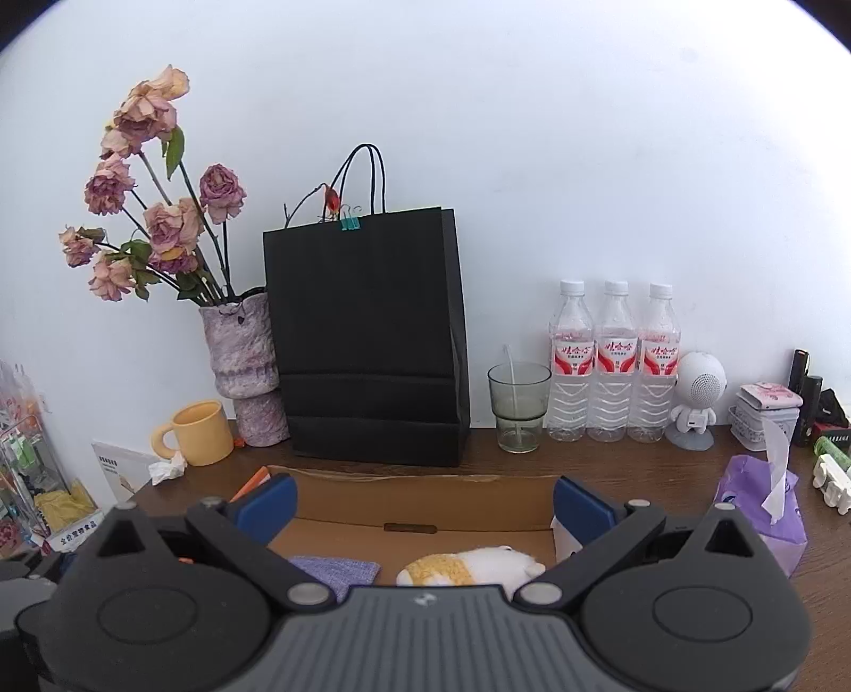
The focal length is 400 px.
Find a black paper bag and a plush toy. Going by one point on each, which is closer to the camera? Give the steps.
Black paper bag: pixel (367, 341), depth ≈ 49.1 cm
Plush toy: pixel (474, 567), depth ≈ 28.6 cm
Depths: 28.6 < 49.1
Closer: plush toy
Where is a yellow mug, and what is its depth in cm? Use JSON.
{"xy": [200, 434], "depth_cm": 54.5}
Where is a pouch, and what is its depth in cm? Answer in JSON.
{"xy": [335, 573], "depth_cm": 32.6}
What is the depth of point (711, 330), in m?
0.480
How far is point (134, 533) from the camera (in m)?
0.066
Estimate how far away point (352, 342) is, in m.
0.497
